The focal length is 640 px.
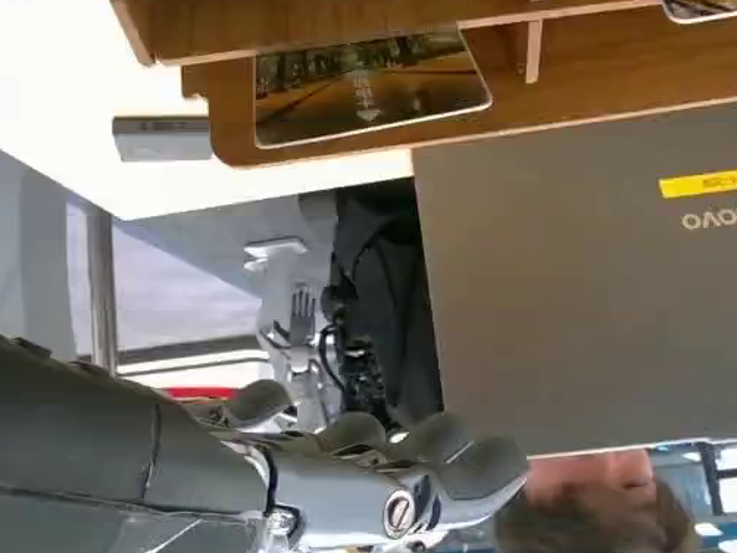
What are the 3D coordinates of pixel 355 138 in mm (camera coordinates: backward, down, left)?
(-181, -39, 4)

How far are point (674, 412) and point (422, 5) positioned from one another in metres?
0.253

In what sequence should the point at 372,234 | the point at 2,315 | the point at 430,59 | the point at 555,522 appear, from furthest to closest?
the point at 2,315 → the point at 372,234 → the point at 555,522 → the point at 430,59

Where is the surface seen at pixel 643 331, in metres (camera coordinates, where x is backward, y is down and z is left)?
(-0.336, 0.029, -0.145)

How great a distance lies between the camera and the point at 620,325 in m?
0.340

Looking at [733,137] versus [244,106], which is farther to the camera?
[733,137]

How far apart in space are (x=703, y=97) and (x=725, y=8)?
62 millimetres

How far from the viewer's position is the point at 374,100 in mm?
144

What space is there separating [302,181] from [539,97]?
42.8 cm

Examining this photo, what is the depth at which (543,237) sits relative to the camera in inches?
14.35

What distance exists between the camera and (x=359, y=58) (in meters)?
0.157

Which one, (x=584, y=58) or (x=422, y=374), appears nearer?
(x=584, y=58)

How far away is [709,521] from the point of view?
200.35 inches

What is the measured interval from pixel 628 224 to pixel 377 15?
0.250 meters

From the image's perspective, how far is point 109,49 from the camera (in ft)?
1.165

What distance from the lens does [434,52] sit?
0.154 m

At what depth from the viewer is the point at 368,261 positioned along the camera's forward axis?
828mm

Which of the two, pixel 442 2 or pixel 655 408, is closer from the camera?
pixel 442 2

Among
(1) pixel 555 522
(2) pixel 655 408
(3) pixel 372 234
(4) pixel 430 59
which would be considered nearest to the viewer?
(4) pixel 430 59

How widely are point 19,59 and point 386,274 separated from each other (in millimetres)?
512

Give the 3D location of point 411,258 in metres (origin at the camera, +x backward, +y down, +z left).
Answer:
(-0.791, -0.023, -0.053)

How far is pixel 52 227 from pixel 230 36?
1.424m

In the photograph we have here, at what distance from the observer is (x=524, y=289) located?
0.355 metres
